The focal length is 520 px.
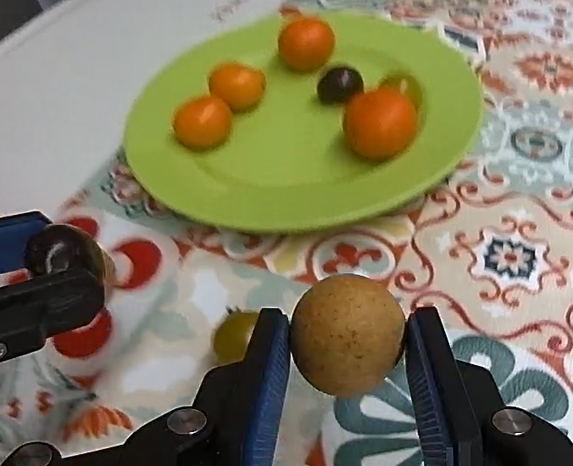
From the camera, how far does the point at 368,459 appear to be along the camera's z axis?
182 millimetres

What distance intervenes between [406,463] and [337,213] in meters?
0.114

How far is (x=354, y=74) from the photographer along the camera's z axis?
0.309 meters

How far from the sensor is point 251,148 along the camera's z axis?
0.306 metres

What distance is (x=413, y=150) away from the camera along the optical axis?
0.269 m

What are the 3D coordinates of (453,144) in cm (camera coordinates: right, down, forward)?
(8.7, -4.6, 26.1)

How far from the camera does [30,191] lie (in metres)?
0.318

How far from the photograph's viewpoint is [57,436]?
0.667 feet

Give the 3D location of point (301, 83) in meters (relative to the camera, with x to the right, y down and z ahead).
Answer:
(0.009, -0.100, 0.344)

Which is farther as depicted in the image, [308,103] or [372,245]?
[308,103]

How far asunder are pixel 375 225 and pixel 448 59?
0.138m

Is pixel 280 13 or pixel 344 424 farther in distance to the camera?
pixel 280 13

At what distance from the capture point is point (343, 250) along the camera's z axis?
250mm

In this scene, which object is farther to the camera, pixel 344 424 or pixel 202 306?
pixel 202 306

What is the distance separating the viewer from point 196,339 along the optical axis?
0.229 meters

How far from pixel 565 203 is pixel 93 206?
267 mm

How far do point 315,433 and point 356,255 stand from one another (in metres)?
0.090

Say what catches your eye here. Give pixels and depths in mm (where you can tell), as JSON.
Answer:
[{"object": "small dark fruit", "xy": [338, 83], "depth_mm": 309}, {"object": "round tan fruit", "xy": [347, 334], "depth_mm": 110}, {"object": "green plate", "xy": [256, 192], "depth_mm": 269}, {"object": "dark plum", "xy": [58, 253], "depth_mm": 144}, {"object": "small yellow-green fruit", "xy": [236, 332]}]
